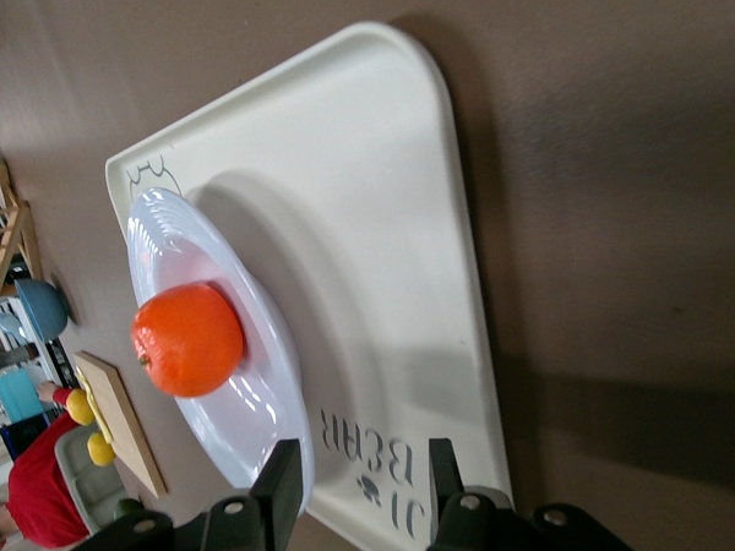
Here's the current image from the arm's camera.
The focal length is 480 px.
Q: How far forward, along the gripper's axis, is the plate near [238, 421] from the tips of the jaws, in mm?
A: Roughly 212mm.
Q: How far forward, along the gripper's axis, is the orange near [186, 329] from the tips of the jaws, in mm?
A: Roughly 131mm.
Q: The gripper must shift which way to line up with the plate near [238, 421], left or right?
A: left
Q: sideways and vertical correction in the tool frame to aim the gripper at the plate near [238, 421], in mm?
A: Move the gripper 114mm left and 73mm down.
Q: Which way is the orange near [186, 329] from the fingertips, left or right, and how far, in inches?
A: 4.6in left, roughly.
